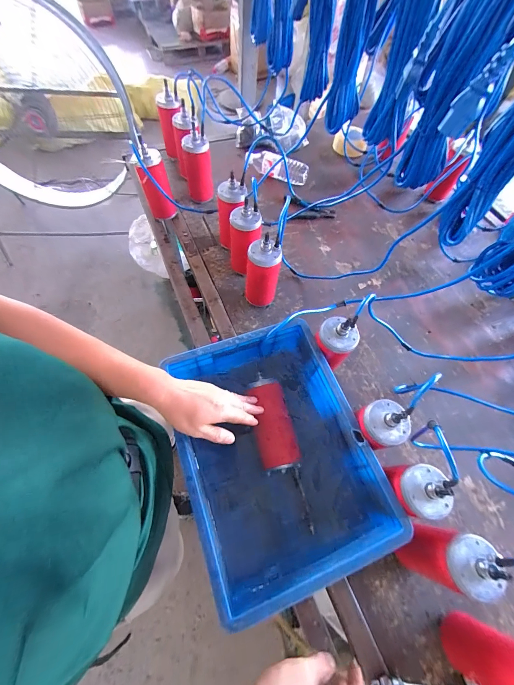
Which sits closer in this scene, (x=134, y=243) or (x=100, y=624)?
(x=100, y=624)

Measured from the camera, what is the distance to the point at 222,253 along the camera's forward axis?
0.83 m

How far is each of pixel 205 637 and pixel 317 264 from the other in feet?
4.42

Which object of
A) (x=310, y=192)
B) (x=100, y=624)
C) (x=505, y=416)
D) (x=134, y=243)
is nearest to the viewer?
(x=100, y=624)

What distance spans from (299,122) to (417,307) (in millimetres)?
805

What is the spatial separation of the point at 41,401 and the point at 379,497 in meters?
0.48

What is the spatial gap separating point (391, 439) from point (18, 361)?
49.3 centimetres

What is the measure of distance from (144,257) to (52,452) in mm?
1426

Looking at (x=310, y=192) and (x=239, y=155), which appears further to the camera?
(x=239, y=155)

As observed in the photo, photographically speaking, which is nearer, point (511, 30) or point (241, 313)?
point (511, 30)

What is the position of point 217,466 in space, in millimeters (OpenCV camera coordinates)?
(-73, 225, 510)

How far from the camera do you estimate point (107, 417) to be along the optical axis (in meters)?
0.35

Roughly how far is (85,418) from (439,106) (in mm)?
611

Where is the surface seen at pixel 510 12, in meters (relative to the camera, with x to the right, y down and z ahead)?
(0.284, -0.370, 0.314)

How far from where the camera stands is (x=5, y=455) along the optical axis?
20.8cm

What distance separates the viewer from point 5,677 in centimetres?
17.3

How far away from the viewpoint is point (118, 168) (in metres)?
1.62

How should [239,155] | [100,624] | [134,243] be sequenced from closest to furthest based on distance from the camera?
[100,624]
[239,155]
[134,243]

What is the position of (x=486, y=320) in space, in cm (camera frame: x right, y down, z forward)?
(61.4, -6.0, 75.0)

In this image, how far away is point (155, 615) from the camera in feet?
3.34

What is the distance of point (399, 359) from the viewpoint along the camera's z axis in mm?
695

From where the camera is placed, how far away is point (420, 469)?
1.399ft

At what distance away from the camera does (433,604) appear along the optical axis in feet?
1.59
